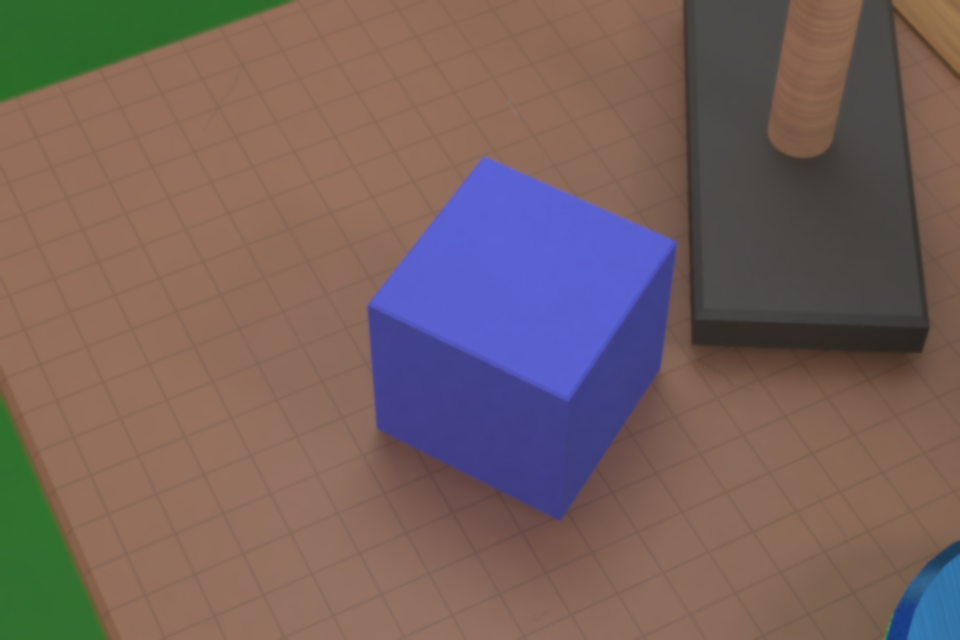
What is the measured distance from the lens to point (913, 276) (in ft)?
1.617

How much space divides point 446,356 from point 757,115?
13.4 cm

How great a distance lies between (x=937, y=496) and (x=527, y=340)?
11.4 cm

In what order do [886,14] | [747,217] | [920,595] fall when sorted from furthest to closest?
[886,14]
[747,217]
[920,595]

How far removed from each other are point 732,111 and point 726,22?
0.111 ft

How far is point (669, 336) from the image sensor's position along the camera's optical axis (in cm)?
50.3

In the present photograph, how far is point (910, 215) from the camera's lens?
505 millimetres

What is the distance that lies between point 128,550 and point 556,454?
10.6 centimetres

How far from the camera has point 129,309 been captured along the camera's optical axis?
0.508m

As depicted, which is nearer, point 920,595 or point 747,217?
point 920,595

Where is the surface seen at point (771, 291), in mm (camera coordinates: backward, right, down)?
(-490, 73, -7)

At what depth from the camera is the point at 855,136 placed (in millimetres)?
521

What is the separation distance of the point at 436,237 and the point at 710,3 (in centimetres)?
14.1

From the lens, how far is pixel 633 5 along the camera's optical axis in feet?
1.886

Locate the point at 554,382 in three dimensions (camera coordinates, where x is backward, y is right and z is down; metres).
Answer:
(-0.430, 0.016, 0.014)

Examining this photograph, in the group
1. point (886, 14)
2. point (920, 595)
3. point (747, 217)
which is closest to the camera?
point (920, 595)

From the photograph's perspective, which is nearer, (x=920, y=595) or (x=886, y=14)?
(x=920, y=595)

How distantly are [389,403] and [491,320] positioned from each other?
0.045 metres

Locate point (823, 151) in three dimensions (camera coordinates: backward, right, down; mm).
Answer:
(-517, 91, -45)

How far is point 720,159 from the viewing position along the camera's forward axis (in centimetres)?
51.6

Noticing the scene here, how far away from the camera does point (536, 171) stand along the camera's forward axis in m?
0.536

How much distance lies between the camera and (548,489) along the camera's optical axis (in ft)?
1.513
